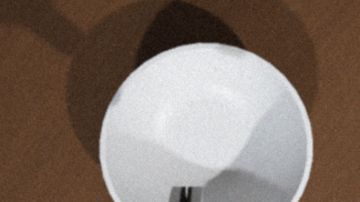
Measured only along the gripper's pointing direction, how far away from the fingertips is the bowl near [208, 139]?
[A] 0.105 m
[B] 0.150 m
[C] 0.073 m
[A] 0.105 m
